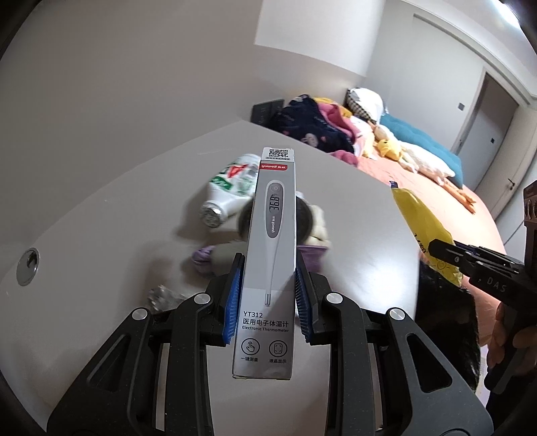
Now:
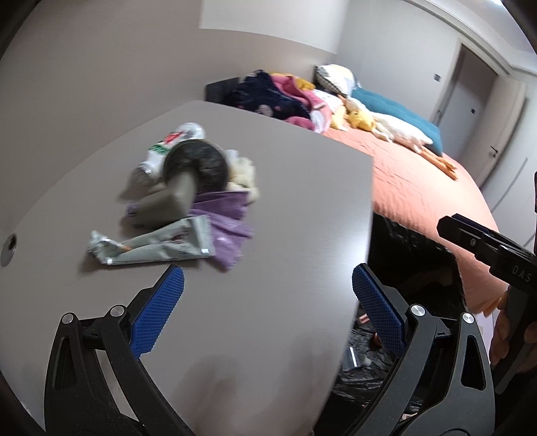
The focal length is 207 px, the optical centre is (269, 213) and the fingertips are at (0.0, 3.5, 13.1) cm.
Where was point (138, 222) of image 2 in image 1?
[209, 271]
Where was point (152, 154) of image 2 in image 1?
[217, 189]
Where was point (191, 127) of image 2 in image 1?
[255, 161]
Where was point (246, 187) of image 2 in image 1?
[321, 241]
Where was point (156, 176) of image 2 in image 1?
[224, 217]
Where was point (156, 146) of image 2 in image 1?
[218, 179]
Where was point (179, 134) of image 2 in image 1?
[242, 168]
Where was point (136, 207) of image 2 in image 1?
[207, 255]
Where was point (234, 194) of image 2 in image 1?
[314, 249]
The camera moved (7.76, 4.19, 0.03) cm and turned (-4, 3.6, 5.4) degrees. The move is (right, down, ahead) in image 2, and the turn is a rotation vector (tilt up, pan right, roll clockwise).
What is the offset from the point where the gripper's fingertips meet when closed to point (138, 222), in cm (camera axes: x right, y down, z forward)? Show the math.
In image 1: (209, 271)
Lens distortion: too large to triangulate
Depth ≈ 19.5 cm
Right of the camera ≈ -14.4 cm
Down from the camera ≈ 1.0 cm
From the fingertips = (right, down, depth) - fingertips = (-14.4, 1.0, 19.5) - (0.0, 3.5, 13.1) = (-14.4, -2.5, 6.4) cm
Between the fingers? no
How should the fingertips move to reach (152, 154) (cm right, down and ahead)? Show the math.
In image 1: (217, 189)
Lens distortion: too large to triangulate
Depth ≈ 24.7 cm
Right of the camera ≈ -16.2 cm
Down from the camera ≈ -8.2 cm
From the fingertips = (right, down, depth) - fingertips = (-16.2, -8.2, 24.7) - (0.0, 3.5, 13.1) = (-16.2, -11.7, 11.6) cm
Between the fingers? no
